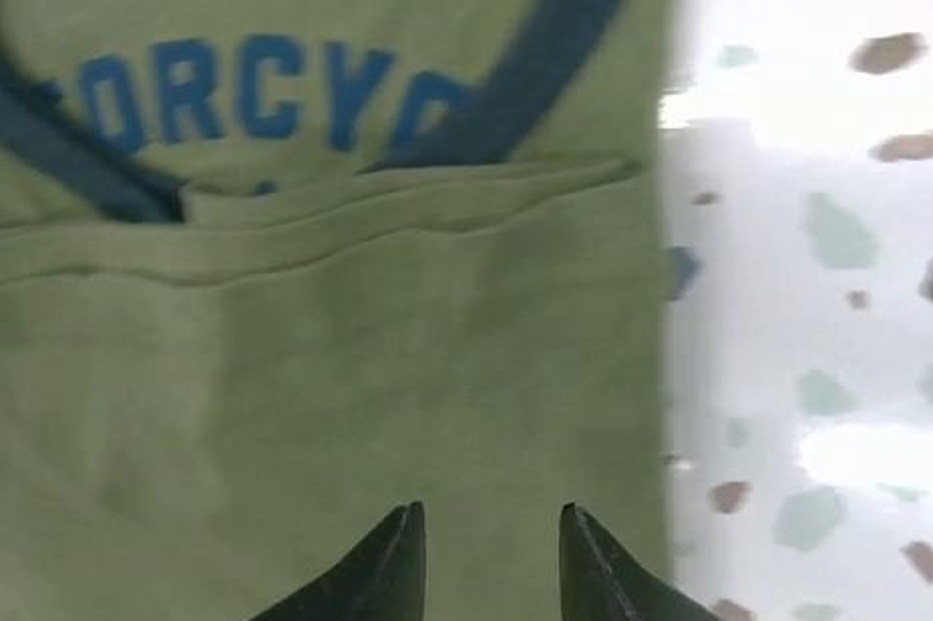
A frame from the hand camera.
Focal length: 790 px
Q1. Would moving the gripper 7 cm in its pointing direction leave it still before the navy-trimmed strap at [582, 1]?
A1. yep

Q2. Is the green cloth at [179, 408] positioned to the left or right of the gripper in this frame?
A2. left

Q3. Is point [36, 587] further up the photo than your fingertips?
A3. nope

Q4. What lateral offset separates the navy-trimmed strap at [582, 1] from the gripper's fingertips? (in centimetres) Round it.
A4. right 2 cm

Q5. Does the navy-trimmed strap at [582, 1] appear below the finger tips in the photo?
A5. nope

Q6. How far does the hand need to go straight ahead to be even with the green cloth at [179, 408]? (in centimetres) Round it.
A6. roughly 6 cm

